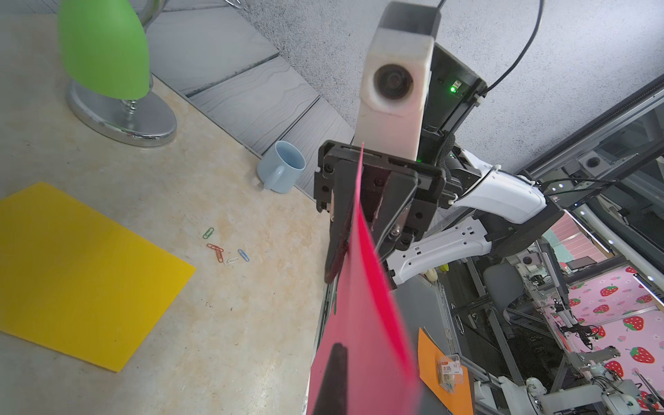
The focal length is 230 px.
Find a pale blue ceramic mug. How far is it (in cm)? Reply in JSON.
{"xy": [282, 168], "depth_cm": 54.3}
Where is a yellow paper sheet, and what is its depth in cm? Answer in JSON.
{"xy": [78, 273], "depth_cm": 27.6}
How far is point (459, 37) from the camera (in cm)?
50.9
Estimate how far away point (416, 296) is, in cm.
81.5
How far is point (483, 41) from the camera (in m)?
0.509
